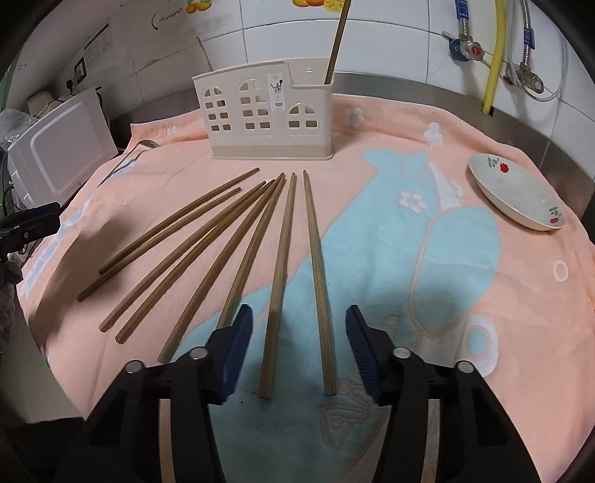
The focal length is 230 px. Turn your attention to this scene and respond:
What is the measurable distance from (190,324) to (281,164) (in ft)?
0.763

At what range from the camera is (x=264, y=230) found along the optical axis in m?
0.210

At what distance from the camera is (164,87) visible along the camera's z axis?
0.378m

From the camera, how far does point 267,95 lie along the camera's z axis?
235 millimetres

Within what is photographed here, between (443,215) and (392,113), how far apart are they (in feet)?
0.711

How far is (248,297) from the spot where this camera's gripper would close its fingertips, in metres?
0.052

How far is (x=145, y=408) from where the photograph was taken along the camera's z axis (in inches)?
1.92

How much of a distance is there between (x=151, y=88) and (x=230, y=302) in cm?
59.7

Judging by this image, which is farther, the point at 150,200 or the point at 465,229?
the point at 150,200

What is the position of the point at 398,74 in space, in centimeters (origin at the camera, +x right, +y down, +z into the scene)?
(17.6, -30.8, 27.6)

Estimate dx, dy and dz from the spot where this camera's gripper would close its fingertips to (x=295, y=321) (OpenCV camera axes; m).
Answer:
(-0.002, 0.010, 0.022)

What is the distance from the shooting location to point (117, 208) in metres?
0.273

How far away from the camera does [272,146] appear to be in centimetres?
29.4

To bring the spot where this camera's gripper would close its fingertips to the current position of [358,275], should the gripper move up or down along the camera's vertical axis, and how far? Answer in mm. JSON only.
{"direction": "up", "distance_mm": 19}

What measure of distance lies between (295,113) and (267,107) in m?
0.037

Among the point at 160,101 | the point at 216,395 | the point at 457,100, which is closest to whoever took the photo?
the point at 216,395

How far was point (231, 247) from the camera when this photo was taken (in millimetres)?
196

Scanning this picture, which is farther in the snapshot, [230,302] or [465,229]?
[465,229]

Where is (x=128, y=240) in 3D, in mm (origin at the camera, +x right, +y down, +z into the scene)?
(-201, -15, 219)

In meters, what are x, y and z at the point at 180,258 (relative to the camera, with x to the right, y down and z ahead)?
(-0.110, 0.005, 0.197)

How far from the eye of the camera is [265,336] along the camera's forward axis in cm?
14.3

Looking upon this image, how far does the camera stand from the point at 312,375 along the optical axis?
0.412 ft

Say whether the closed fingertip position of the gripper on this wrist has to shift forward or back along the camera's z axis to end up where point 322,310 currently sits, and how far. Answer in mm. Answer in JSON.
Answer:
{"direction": "forward", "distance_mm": 24}

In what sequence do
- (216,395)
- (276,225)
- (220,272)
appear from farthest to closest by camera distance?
(276,225) > (220,272) > (216,395)

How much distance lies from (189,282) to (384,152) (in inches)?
12.53

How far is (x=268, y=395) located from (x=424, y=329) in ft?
0.368

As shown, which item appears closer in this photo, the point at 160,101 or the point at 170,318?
the point at 170,318
